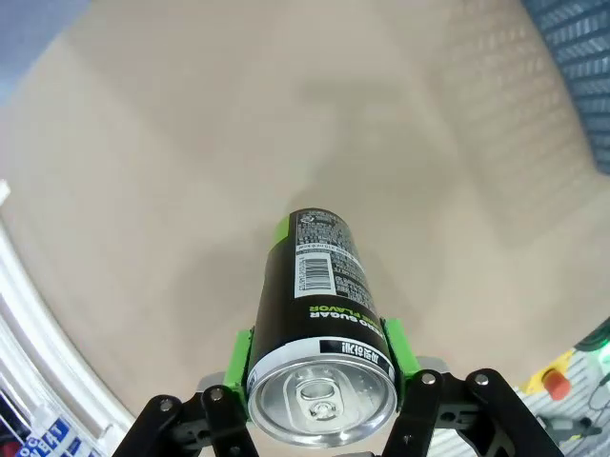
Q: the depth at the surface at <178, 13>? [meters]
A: 0.238
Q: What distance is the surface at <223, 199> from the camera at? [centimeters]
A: 28.1
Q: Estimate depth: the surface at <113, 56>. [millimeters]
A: 247
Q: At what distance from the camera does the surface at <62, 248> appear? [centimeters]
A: 29.7
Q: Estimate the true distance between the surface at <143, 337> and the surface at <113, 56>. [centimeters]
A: 28.0
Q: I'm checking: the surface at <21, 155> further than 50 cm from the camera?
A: no
